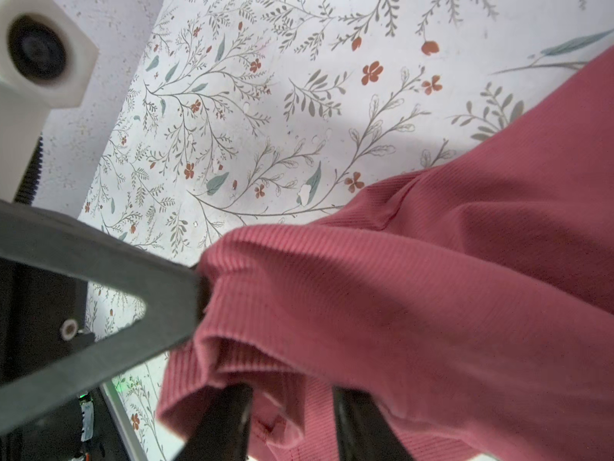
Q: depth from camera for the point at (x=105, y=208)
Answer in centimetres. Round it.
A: The distance from the camera to the point at (x=105, y=208) is 37 centimetres.
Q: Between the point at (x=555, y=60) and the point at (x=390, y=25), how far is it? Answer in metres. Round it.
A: The straight-line distance between the point at (x=390, y=25) and the point at (x=555, y=60) is 0.10 metres.
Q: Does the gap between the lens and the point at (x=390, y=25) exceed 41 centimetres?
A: Nope
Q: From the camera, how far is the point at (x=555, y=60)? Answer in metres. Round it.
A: In this image, the depth of the point at (x=555, y=60) is roughly 0.14 metres.
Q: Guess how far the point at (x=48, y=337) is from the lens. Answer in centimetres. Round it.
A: The point at (x=48, y=337) is at a depth of 8 centimetres.
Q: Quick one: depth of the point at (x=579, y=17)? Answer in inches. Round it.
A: The depth of the point at (x=579, y=17) is 6 inches.
